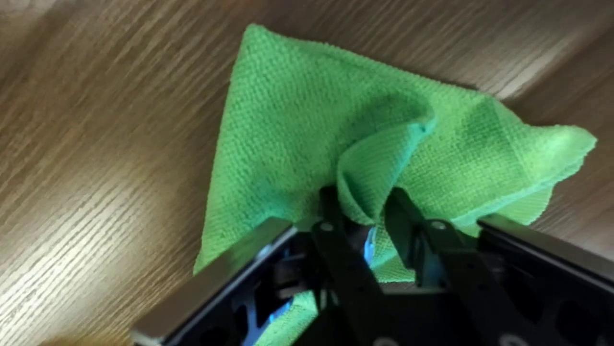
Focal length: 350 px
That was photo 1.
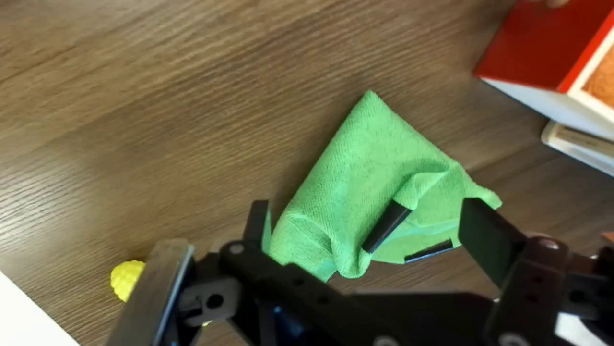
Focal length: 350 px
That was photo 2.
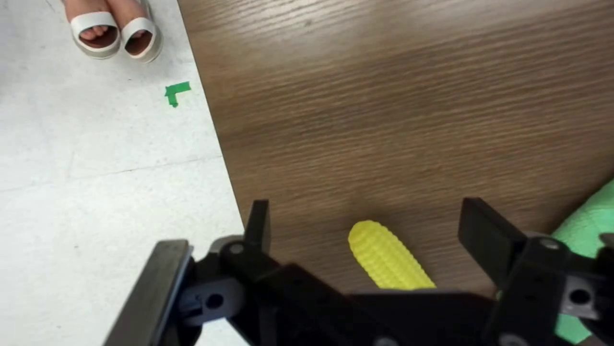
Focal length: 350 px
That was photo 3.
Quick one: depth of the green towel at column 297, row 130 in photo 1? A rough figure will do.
6 inches or so.
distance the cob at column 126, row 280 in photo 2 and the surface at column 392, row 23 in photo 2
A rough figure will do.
11 inches or so.
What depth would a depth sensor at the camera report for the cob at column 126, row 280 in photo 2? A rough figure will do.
About 11 inches.
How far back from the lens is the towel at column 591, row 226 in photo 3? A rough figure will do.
Maybe 9 inches.
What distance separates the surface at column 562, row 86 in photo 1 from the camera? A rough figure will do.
Close to 6 inches.
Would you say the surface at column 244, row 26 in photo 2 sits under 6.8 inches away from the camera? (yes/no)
No
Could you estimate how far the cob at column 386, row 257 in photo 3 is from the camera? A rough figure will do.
The depth is 9 inches.
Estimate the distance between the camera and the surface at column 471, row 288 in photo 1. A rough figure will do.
Looks like 3 inches.
